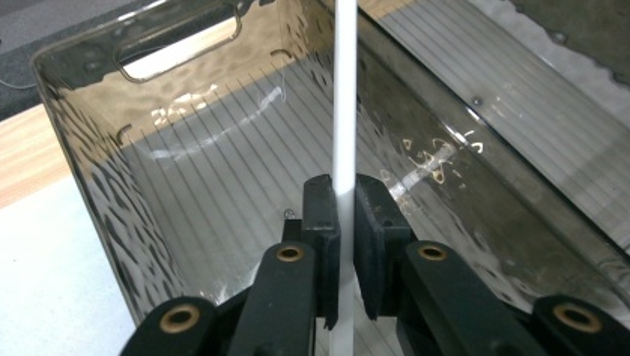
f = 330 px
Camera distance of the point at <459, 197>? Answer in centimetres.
17.5 centimetres.

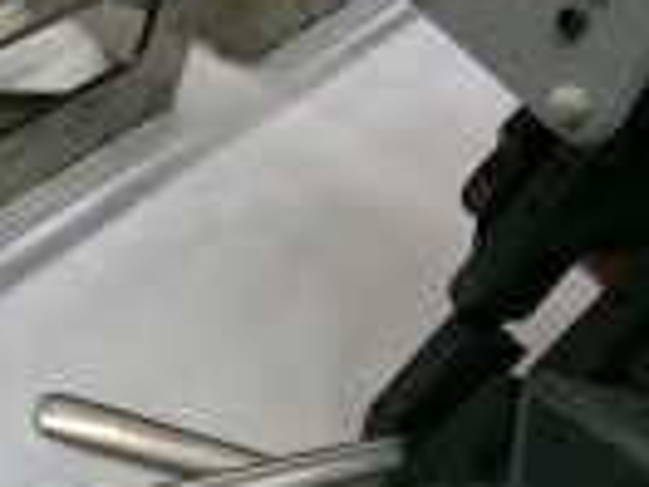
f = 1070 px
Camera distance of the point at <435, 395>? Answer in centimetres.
26.6 centimetres.

